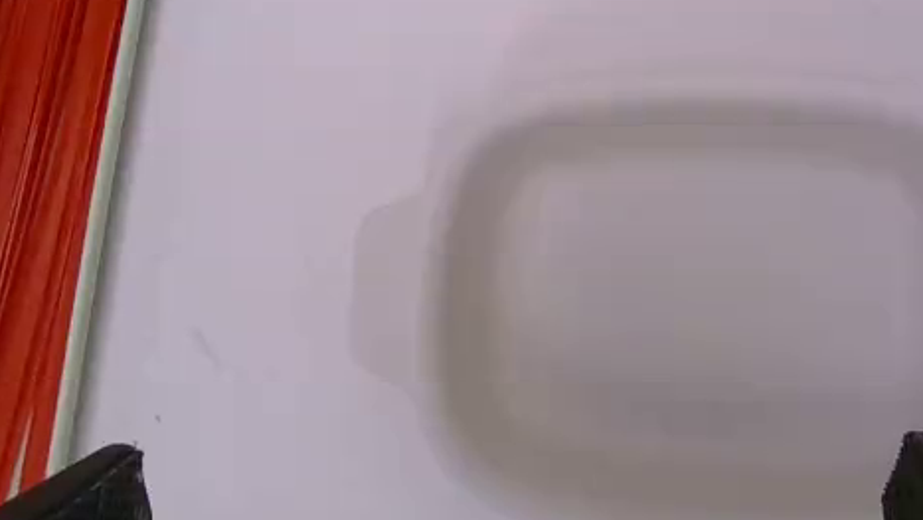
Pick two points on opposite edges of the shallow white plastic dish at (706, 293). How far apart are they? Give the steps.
Real span ≈ 15.2 cm
Edges: (735, 86), (735, 519)
Apparent span = 519 − 86 = 433 px
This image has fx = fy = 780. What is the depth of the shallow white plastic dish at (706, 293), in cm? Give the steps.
Distance from the camera = focal length × real span ÷ apparent span = 780 × 15.2 ÷ 433 = 27.4 cm
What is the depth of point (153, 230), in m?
0.317
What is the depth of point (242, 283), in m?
0.309
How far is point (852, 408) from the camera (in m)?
0.271
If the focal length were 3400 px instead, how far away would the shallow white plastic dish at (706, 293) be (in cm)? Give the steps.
Distance from the camera = focal length × real span ÷ apparent span = 3400 × 15.2 ÷ 433 = 119.4 cm
